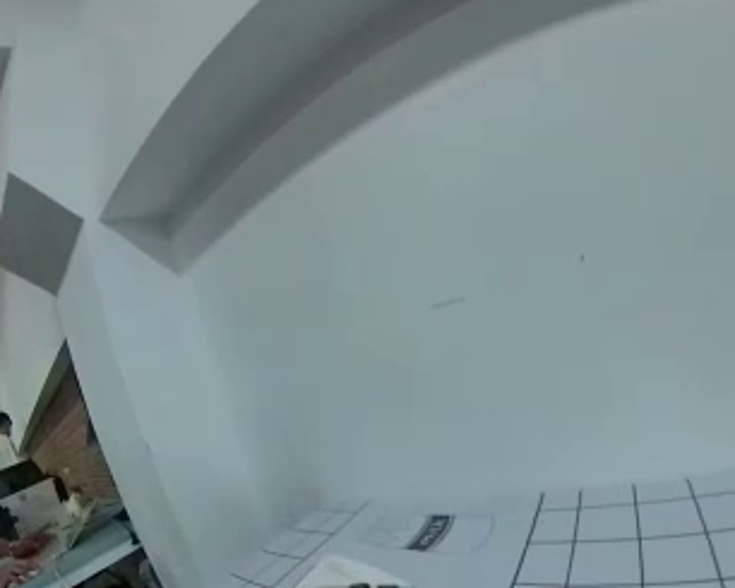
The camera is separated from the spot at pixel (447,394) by 0.476 m.
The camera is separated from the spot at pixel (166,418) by 0.644 m.
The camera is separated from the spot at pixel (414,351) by 0.503 m.
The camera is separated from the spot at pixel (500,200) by 0.434 m.
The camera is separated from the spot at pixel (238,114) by 0.608 m.
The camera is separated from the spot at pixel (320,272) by 0.582 m.
